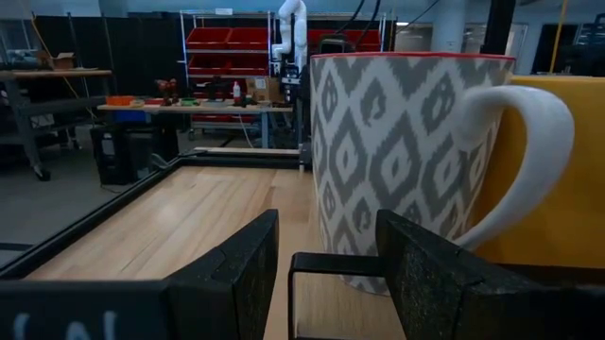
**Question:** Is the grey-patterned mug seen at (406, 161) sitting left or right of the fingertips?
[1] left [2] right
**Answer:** 2

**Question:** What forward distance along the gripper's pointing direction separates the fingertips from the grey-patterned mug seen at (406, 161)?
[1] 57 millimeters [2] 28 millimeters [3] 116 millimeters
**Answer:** 2

